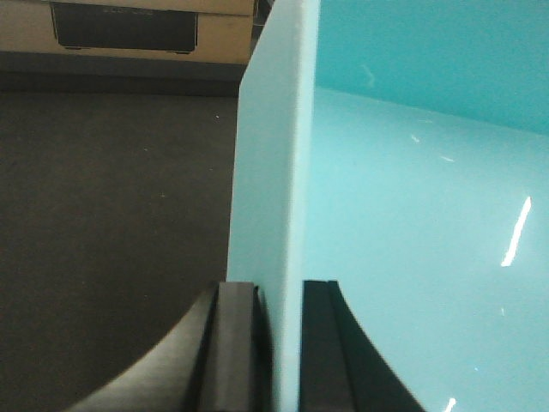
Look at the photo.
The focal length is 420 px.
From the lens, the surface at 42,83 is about 80.1 cm away.
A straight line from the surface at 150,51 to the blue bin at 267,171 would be 76.8 cm long.
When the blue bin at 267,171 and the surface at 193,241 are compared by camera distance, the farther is the surface at 193,241.
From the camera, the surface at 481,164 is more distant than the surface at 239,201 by 5.1 cm.
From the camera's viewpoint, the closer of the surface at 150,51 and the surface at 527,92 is the surface at 527,92.
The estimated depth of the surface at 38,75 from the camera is 80.3 cm.
